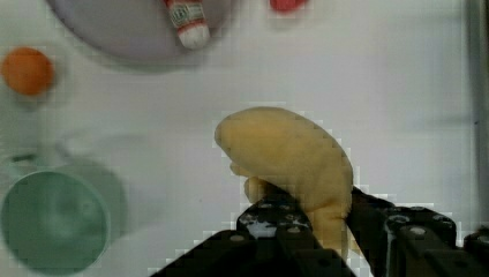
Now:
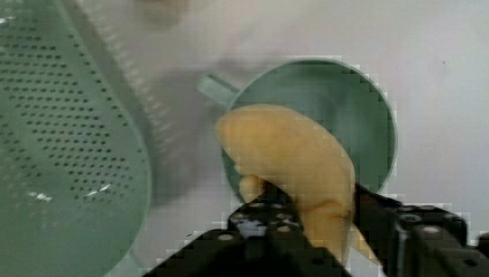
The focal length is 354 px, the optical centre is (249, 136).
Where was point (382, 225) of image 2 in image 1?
on the gripper
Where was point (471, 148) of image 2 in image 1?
out of view
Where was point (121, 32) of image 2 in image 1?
out of view
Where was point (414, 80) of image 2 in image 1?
out of view
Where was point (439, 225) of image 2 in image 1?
on the gripper
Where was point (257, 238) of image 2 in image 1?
on the gripper
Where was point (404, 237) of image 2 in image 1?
on the gripper
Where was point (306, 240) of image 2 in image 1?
on the gripper
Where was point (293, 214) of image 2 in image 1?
on the gripper
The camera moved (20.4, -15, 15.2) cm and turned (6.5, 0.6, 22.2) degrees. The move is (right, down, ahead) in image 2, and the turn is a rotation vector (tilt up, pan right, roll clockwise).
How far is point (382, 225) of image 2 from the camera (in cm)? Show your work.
Match in image 1: it moves with the camera, so can't triangulate
Estimated depth ≈ 14.1 cm
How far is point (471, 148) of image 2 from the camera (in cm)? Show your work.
Match in image 1: out of view, so can't triangulate
Estimated depth ≈ 30.0 cm
